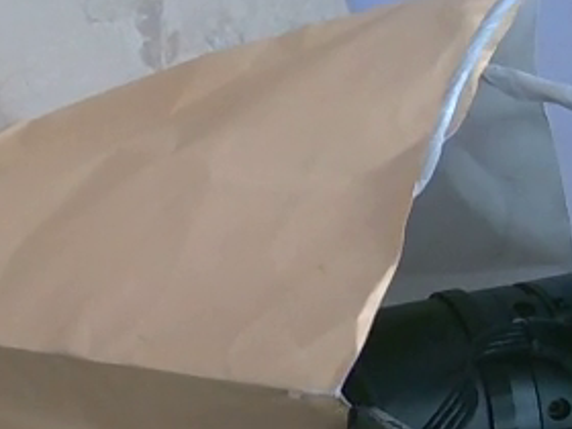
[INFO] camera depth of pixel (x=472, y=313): 22.6 cm
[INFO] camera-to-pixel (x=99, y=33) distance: 50.0 cm
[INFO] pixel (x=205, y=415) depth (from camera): 16.6 cm
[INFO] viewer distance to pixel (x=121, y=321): 18.1 cm
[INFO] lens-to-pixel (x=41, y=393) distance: 18.6 cm
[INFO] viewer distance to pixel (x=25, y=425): 19.4 cm
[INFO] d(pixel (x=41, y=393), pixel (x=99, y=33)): 35.5 cm
